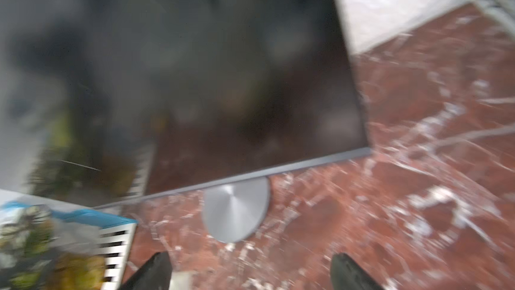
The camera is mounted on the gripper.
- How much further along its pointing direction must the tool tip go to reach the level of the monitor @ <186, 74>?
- 8.7 cm.
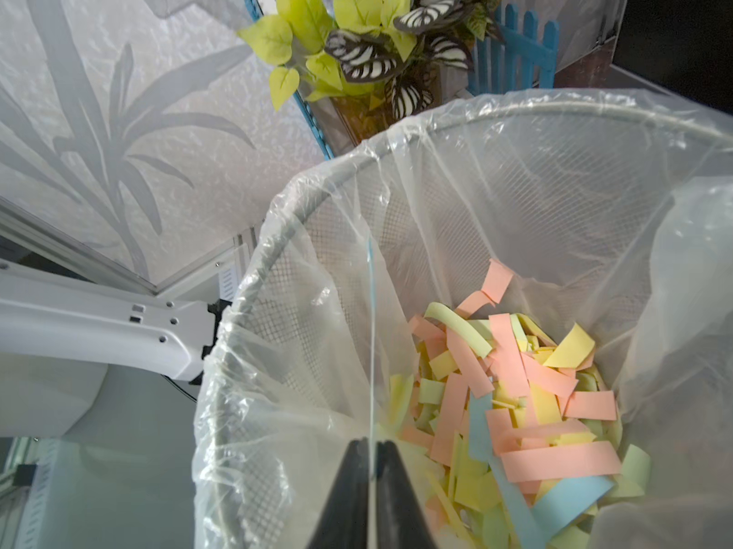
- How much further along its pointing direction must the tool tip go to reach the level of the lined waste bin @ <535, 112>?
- 11.4 cm.
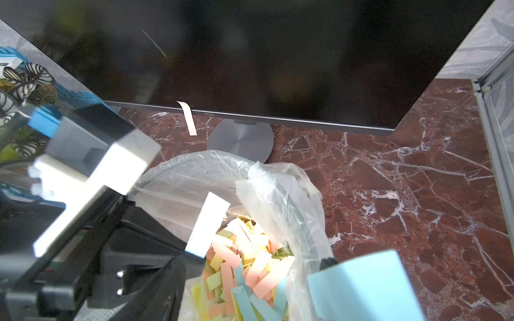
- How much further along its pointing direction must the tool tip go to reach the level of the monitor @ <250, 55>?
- 18.7 cm.
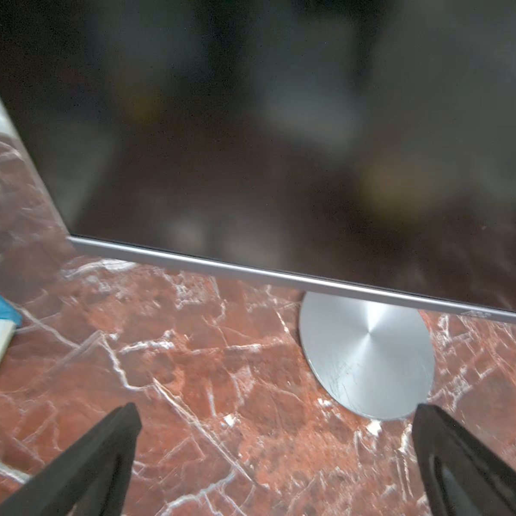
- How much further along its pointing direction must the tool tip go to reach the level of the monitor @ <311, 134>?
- 5.1 cm.
